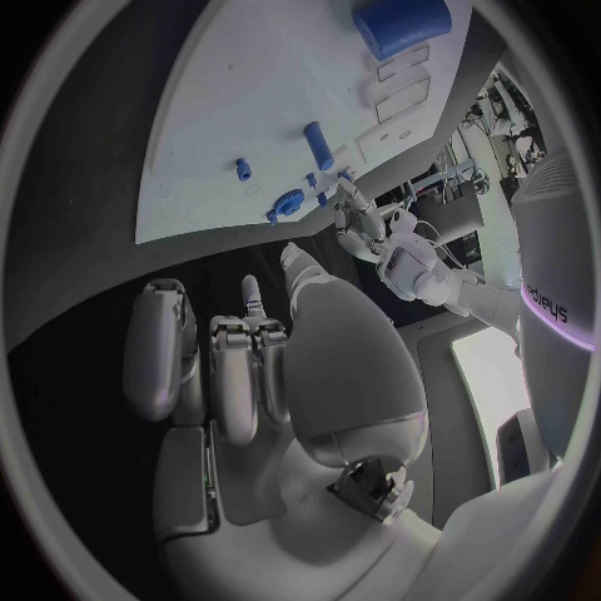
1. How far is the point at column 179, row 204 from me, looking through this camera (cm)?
14.7
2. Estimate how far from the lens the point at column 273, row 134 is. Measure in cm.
11.8
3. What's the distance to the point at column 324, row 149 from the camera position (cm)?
12.6
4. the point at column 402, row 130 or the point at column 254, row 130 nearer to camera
point at column 254, row 130
